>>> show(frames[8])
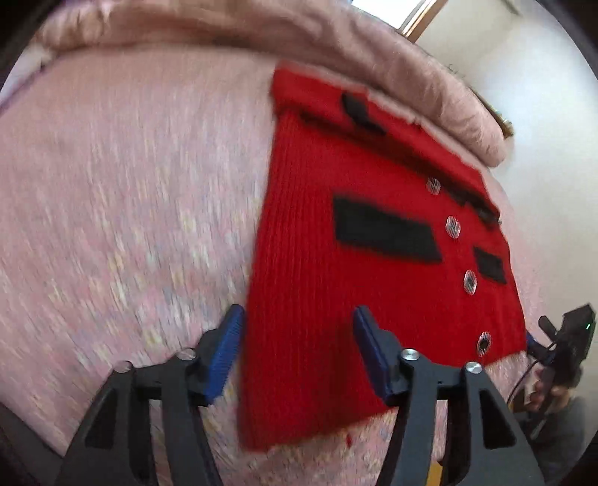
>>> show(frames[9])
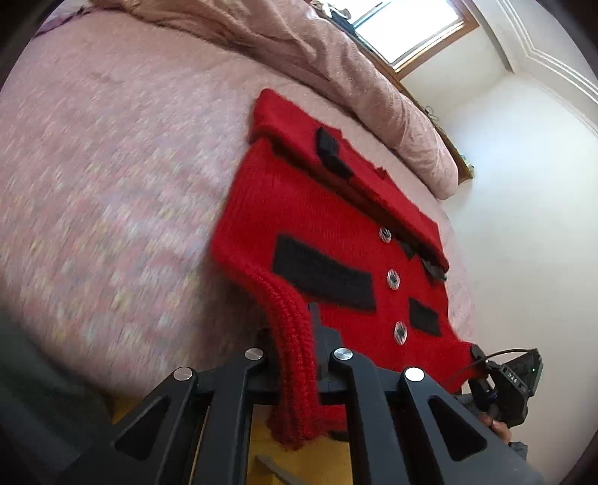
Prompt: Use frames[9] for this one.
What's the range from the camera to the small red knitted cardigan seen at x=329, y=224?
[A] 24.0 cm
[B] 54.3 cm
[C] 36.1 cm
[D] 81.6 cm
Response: A

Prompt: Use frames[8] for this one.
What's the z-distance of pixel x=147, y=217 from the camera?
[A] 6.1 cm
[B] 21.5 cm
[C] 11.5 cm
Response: C

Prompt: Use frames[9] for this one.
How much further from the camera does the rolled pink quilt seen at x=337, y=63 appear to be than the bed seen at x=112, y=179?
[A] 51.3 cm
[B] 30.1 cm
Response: B

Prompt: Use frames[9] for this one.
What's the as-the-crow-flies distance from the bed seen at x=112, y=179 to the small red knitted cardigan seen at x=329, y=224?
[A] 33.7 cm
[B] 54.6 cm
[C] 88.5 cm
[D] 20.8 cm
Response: D

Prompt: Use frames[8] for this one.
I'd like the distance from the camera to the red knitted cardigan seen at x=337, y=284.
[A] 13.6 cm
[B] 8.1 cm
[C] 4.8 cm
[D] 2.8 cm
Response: A

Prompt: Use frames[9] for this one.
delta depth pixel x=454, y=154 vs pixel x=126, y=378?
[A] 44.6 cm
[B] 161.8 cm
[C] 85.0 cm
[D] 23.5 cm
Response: B

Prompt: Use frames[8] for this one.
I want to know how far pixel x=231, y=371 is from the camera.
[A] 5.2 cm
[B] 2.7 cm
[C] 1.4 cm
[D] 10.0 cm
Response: D

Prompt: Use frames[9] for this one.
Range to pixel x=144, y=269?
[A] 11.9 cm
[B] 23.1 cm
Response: A

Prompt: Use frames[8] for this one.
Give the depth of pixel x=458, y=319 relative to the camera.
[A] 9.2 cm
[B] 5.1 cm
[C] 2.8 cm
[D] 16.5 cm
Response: D

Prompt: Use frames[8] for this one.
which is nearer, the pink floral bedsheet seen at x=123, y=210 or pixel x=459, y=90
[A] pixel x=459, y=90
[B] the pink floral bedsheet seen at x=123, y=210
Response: B

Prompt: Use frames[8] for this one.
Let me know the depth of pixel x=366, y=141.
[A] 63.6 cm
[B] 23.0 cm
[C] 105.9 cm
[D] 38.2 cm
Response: B

